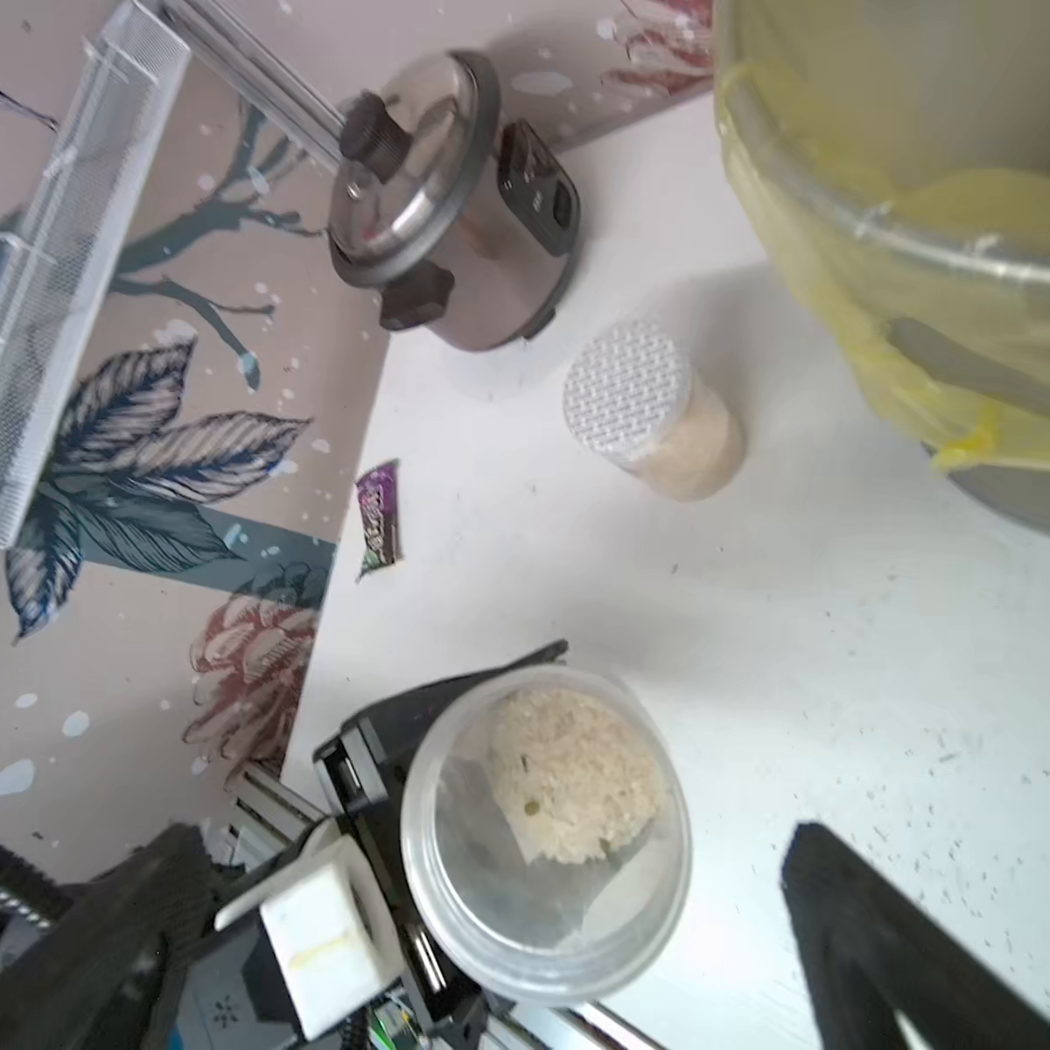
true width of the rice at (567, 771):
0.058 m
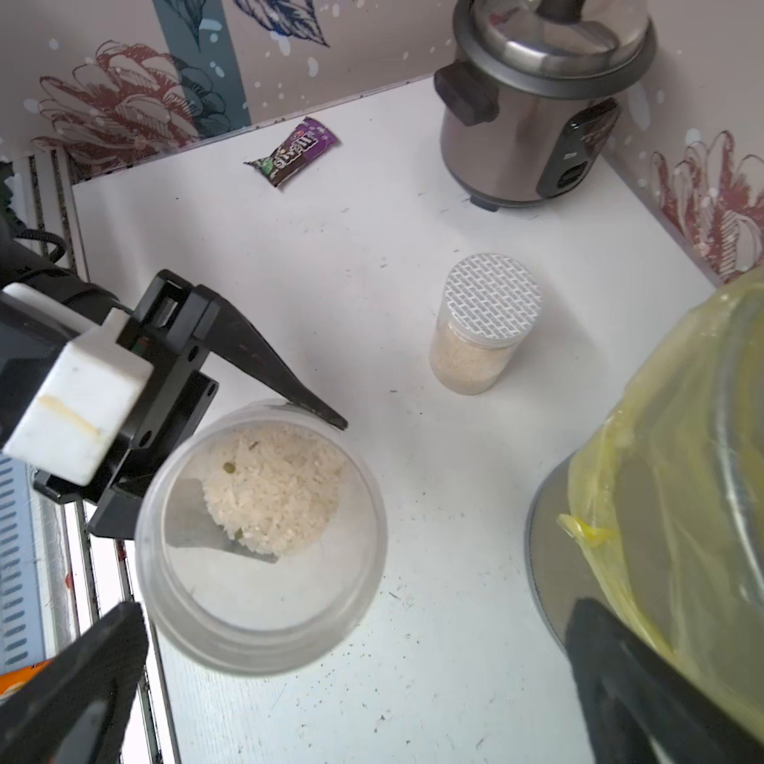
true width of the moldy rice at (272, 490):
0.058 m
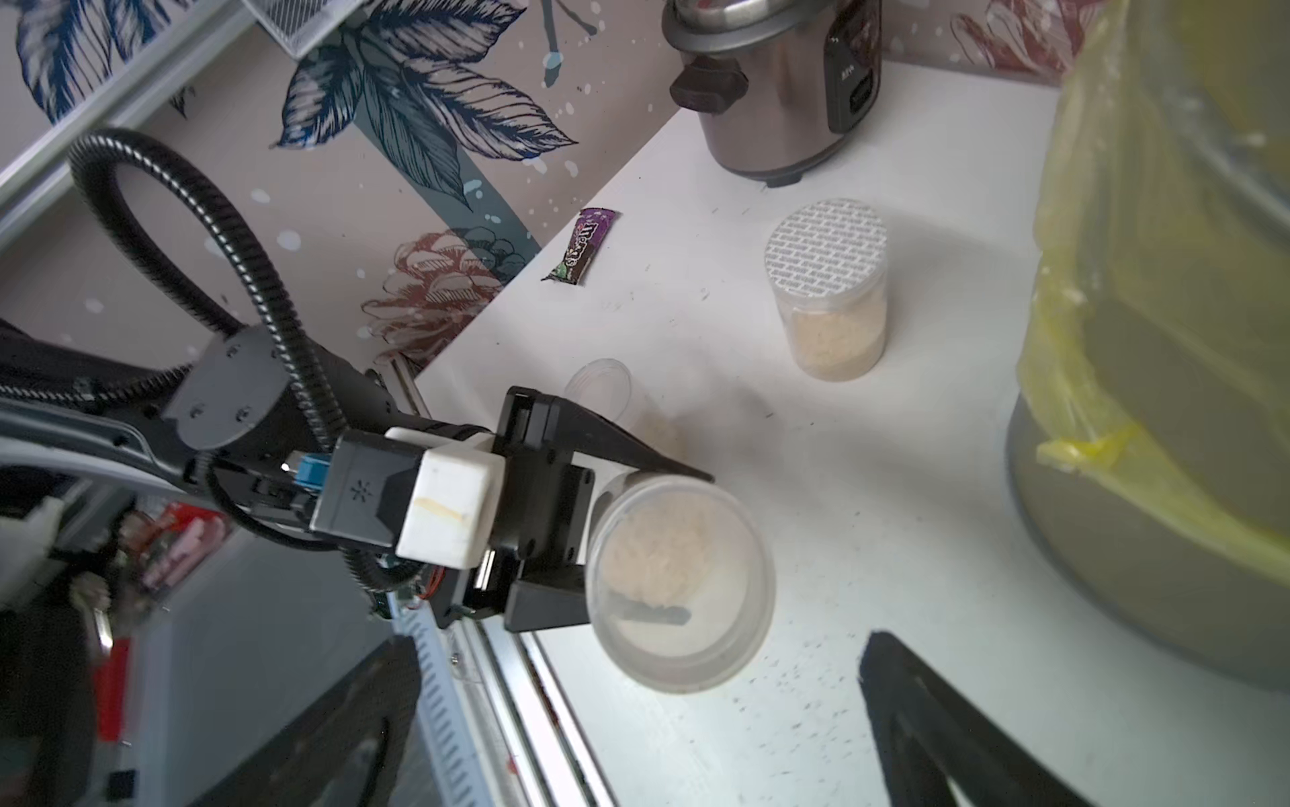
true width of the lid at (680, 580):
0.054 m
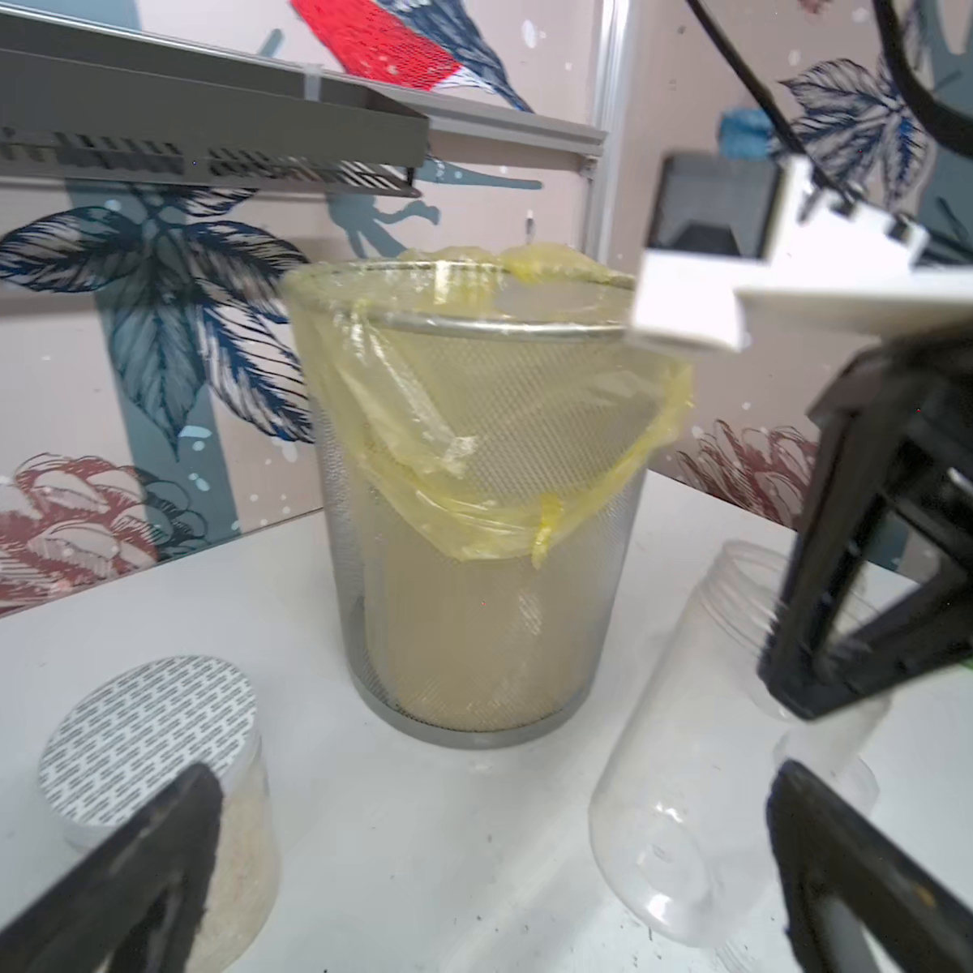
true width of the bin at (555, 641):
0.201 m
